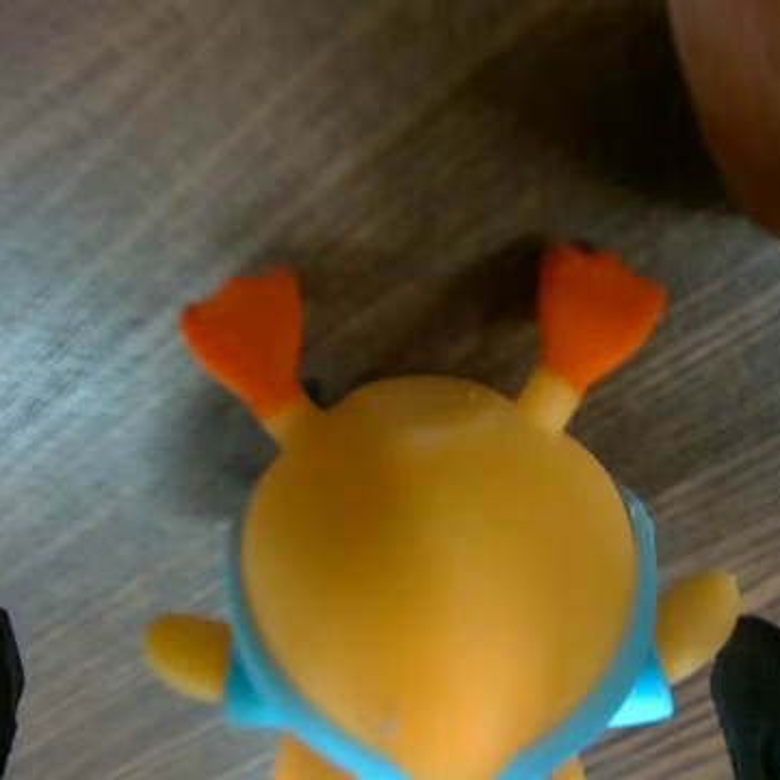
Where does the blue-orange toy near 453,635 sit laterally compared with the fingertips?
Probably 8 mm right.
